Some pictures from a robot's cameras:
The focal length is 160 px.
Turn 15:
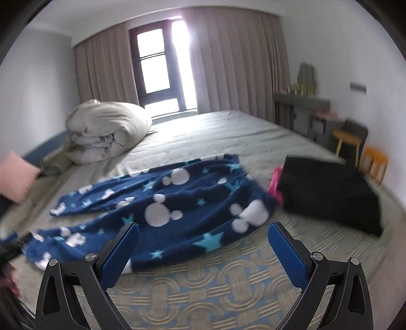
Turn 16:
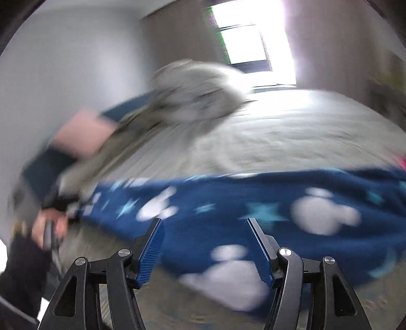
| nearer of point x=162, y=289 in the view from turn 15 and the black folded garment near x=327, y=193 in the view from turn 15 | point x=162, y=289 in the view from turn 15 |
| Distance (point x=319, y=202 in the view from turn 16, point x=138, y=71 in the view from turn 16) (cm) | 226 |
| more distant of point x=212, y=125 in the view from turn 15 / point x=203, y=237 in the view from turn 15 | point x=212, y=125 in the view from turn 15 |
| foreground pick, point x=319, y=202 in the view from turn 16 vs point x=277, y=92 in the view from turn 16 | point x=319, y=202 in the view from turn 16 |
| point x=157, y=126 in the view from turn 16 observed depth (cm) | 114 |
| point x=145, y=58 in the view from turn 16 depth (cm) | 182 |
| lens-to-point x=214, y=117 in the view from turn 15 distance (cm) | 137 |
